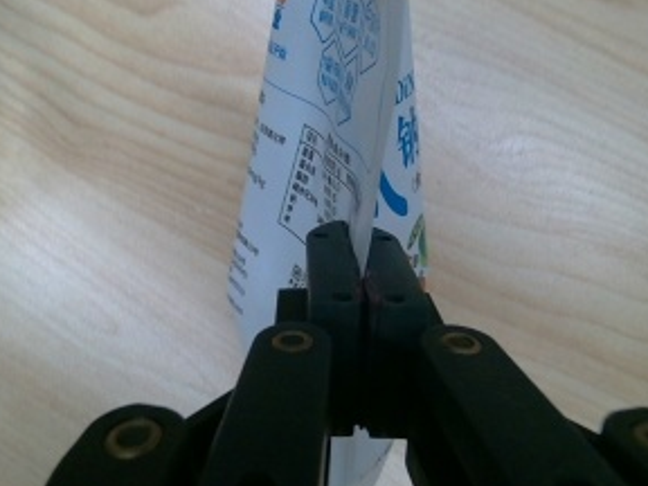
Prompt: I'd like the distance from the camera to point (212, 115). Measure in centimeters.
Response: Looks like 20.3 cm.

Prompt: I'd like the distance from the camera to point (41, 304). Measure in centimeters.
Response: Looks like 20.2 cm.

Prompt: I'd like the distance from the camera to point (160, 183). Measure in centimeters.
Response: Looks like 20.3 cm.

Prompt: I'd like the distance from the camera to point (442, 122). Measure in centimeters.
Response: Looks like 20.7 cm.

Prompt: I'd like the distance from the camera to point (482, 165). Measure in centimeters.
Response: Looks like 20.7 cm.

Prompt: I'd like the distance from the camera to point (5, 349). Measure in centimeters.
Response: Looks like 20.1 cm.

